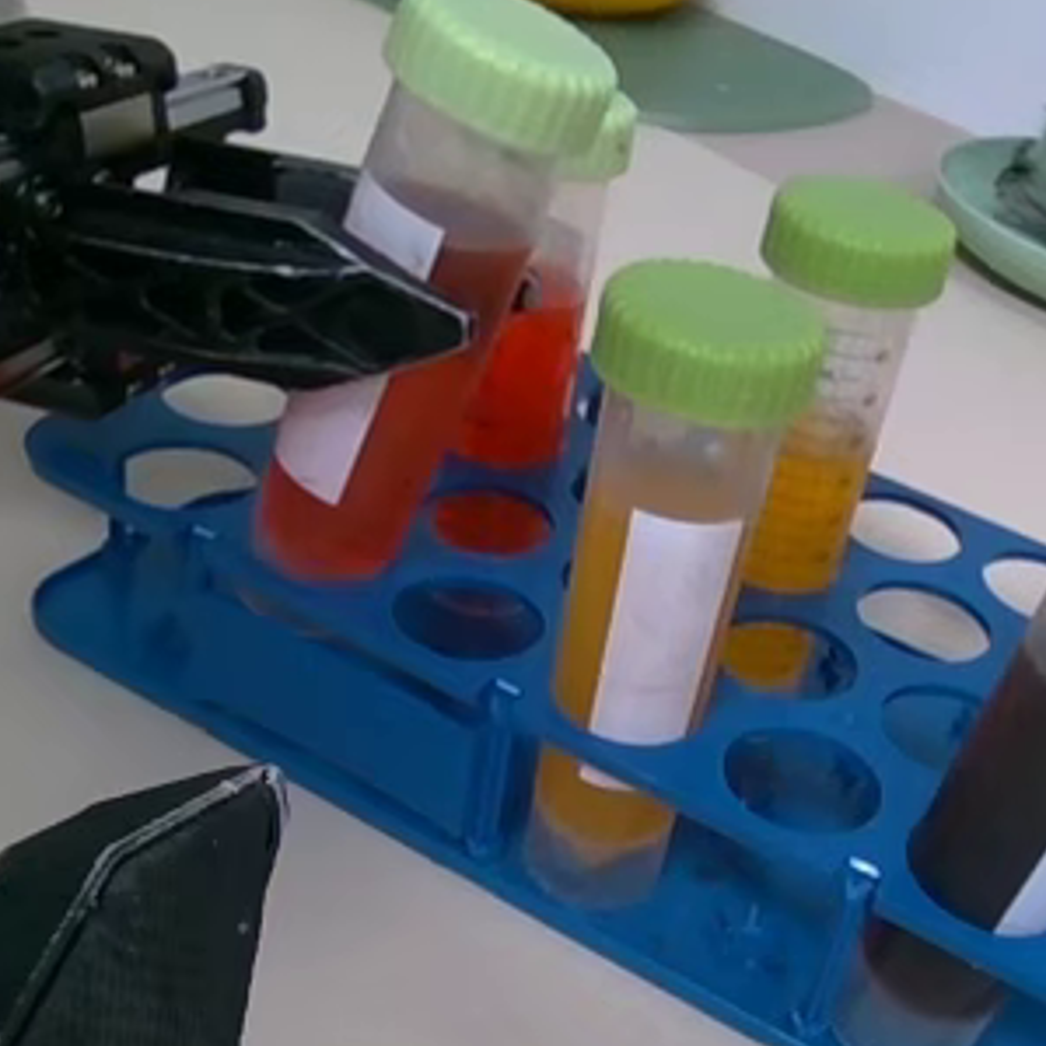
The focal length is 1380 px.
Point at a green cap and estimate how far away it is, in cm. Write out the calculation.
Position in the image: (711, 344)
Edge pixels: (600, 316), (818, 371)
Size in pixels = √((818 - 600)² + (371 - 316)²) = 225 px
True size ≈ 3.3 cm
Depth = focal length · true size / size in pixels = 1380 · 3.3 / 225 = 20.2 cm
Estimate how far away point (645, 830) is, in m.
0.260
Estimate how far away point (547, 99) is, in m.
0.219
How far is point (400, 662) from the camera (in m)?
0.251
